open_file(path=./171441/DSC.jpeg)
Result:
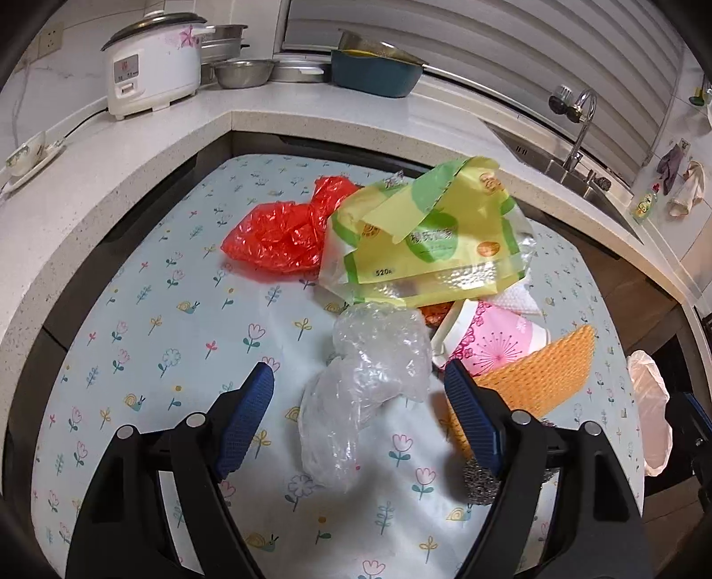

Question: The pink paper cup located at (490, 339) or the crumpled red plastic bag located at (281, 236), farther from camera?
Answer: crumpled red plastic bag

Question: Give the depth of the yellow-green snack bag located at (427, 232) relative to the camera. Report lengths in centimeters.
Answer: 20.6

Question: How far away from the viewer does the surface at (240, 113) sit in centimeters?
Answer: 36.8

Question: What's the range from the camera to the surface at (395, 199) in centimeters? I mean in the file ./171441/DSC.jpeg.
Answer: 17.1

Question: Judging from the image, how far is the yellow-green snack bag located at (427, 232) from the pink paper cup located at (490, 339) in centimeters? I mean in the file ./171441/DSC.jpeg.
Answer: 9.6

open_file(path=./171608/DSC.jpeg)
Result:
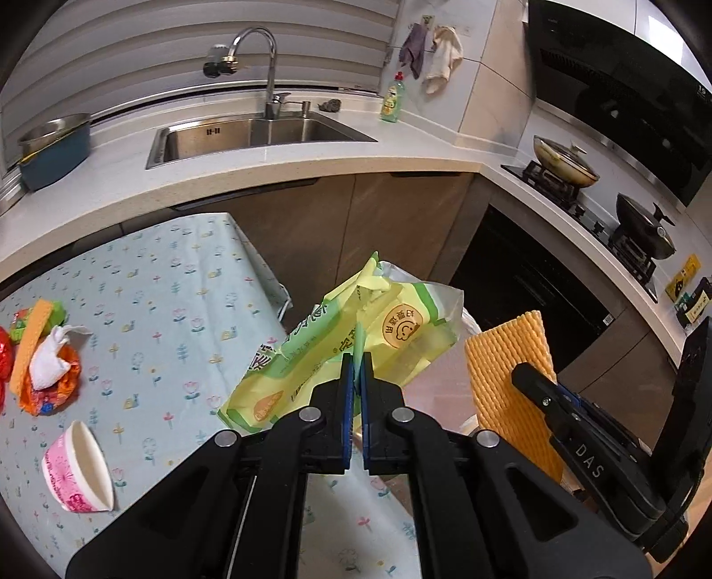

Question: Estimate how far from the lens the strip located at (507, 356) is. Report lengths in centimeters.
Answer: 17.5

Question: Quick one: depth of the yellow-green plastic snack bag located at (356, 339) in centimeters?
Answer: 12.4

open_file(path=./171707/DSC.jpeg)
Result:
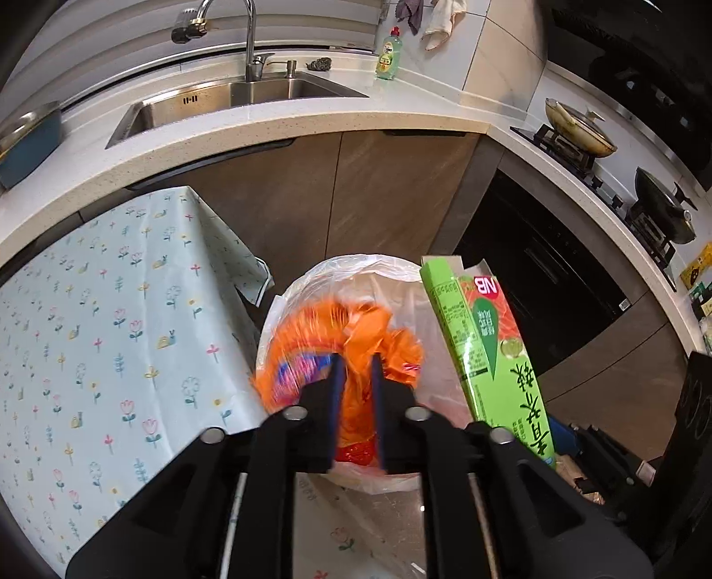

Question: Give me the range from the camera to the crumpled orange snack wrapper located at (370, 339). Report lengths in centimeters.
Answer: 12.3

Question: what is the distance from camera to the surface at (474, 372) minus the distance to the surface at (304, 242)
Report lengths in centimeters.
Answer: -52.4

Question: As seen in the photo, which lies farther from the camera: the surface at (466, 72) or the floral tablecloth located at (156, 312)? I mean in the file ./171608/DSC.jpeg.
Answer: surface at (466, 72)

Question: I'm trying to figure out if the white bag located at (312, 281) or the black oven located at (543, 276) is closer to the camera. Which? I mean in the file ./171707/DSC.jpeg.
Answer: white bag

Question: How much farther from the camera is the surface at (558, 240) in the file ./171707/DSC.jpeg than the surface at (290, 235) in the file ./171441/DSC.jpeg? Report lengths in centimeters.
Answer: 41.2

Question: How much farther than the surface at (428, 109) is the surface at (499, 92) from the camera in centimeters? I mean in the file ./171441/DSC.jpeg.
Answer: 12.4

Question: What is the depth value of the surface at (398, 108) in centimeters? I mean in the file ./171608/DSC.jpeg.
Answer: 90.8

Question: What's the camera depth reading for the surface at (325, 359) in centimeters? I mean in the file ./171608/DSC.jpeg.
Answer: 13.4

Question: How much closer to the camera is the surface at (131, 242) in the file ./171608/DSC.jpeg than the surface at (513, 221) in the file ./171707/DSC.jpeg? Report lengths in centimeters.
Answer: 41.8

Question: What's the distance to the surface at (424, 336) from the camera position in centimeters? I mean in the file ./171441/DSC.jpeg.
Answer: 17.1

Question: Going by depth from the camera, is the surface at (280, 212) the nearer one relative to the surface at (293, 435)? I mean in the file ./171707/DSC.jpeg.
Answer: No

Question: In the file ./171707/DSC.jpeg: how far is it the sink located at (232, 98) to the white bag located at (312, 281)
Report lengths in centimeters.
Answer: 75.5

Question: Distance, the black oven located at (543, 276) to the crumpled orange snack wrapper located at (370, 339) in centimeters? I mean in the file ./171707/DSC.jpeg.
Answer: 84.4

